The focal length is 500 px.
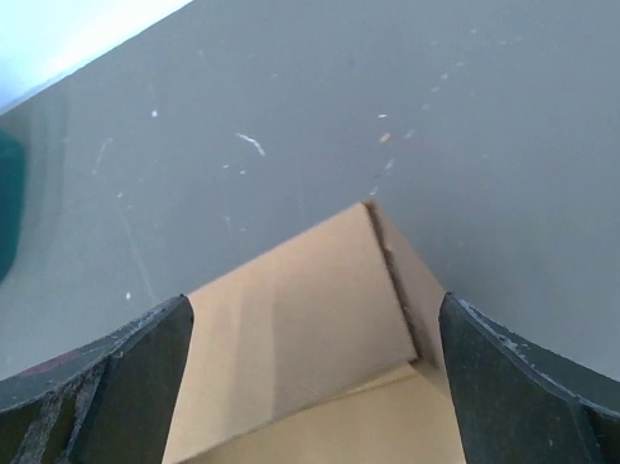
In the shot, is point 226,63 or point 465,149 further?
point 226,63

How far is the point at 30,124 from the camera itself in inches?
24.26

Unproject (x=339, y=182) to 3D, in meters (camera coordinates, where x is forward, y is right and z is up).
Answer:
(0.382, 0.023, 0.038)

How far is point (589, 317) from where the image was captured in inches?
10.88

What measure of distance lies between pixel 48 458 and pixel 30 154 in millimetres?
615

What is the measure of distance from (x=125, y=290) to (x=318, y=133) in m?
0.229

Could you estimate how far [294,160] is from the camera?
40.8 centimetres

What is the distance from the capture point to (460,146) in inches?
13.51

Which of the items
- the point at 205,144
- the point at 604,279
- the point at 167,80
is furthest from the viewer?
the point at 167,80

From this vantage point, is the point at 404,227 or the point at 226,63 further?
the point at 226,63

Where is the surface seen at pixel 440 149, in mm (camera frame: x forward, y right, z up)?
(350, 93, 59)

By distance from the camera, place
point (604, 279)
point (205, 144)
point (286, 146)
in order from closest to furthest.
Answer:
point (604, 279)
point (286, 146)
point (205, 144)

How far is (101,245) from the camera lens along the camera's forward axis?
0.493 meters

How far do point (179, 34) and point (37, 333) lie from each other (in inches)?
13.40

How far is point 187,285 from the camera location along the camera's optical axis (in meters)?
0.426

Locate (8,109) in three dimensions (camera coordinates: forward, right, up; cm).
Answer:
(66.0, -39.5, 16.1)

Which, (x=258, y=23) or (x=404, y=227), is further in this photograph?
(x=258, y=23)

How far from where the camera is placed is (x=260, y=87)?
0.450 meters

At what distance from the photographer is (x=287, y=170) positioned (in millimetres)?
410

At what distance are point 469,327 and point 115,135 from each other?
19.47 inches

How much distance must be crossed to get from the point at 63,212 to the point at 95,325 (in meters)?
0.144

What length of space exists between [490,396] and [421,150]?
0.273 metres

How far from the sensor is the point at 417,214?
345 mm
